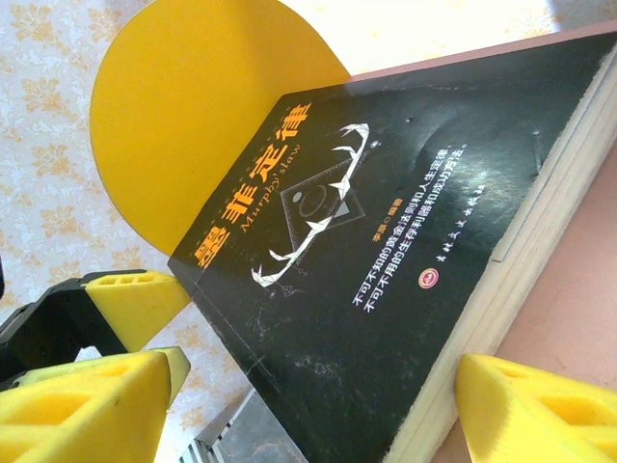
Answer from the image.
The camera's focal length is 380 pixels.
Along the viewing direction, how far away is the yellow side panel at <193, 116>? Answer: The range from the camera to the yellow side panel at <193, 116> is 24.8 centimetres.
Along the viewing direction, how far away is point <346, 316>? Answer: The range from the camera to point <346, 316> is 11.5 centimetres.
Along the viewing direction, how far away is point <209, 81>? Answer: The range from the camera to point <209, 81> is 24.9 centimetres.
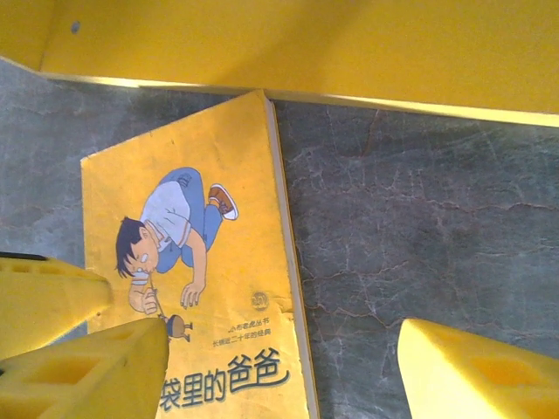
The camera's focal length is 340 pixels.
Along the viewing direction, how far away is the yellow book at <201, 254>? Answer: The range from the camera to the yellow book at <201, 254> is 18.3 centimetres.
Along the viewing direction, how far away is point <109, 355>? Answer: The range from the camera to point <109, 355> is 6.9 centimetres.
Along the viewing direction, how far away is point <383, 15>? Answer: The range from the camera to point <383, 15> is 15.8 centimetres.
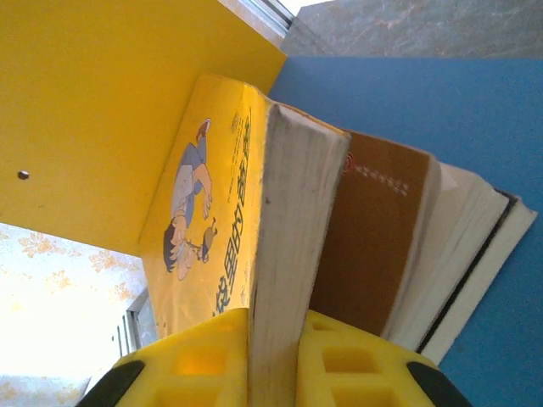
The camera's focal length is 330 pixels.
Along the viewing direction, how far away is the brown book at <373, 229>? Answer: The range from the camera to the brown book at <373, 229> is 9.5 centimetres.
Along the viewing direction, how far away is point <213, 168>? Answer: The range from the camera to point <213, 168> is 16.6 centimetres.
Along the viewing direction, how far away is point <221, 257>? Answer: The range from the camera to point <221, 257> is 13.5 centimetres.
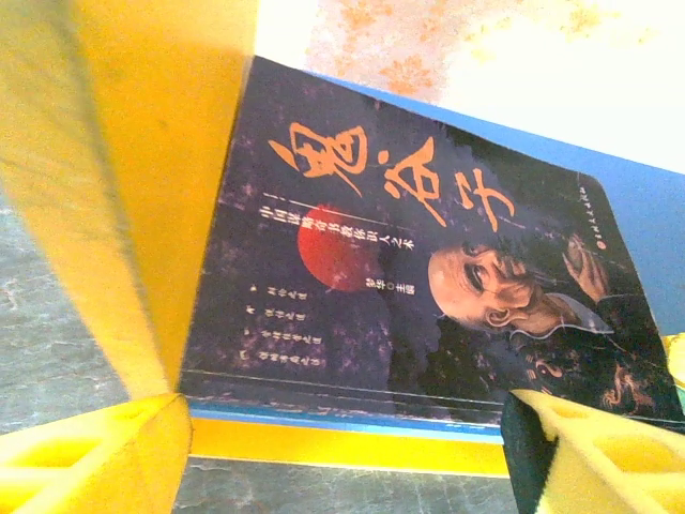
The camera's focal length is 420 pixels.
Along the viewing direction, how far away is the orange title at <417, 184>? Answer: The range from the camera to the orange title at <417, 184> is 20.0 centimetres.
Along the viewing direction, how far away is point <181, 494>? Answer: The range from the camera to point <181, 494> is 24.8 centimetres.
Along the viewing direction, how far away is point <298, 74>? Answer: The range from the camera to point <298, 74> is 19.5 centimetres.
